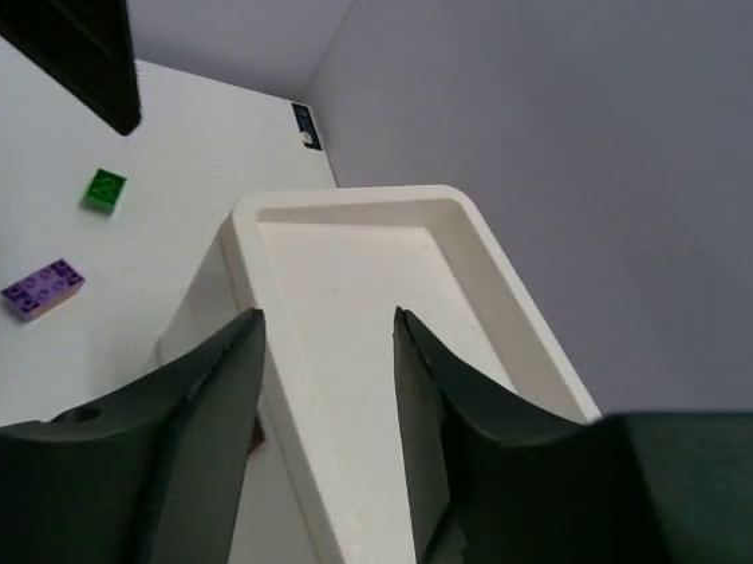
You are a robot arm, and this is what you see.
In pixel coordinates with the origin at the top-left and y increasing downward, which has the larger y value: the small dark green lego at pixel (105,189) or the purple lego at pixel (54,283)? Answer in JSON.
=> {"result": "the purple lego"}
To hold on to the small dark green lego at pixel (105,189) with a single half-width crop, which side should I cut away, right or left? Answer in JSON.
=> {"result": "right"}
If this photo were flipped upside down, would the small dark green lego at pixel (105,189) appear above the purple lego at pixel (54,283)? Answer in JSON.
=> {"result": "no"}
